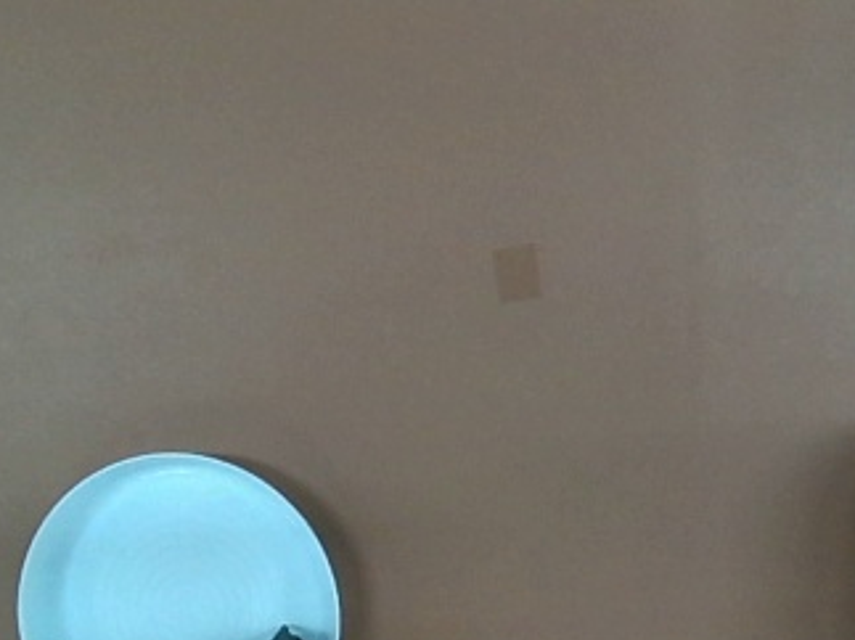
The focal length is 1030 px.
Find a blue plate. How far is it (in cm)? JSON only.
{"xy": [170, 564], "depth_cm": 58.6}
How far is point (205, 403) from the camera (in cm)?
58.3
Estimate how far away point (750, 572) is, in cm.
56.9
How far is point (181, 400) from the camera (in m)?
0.583
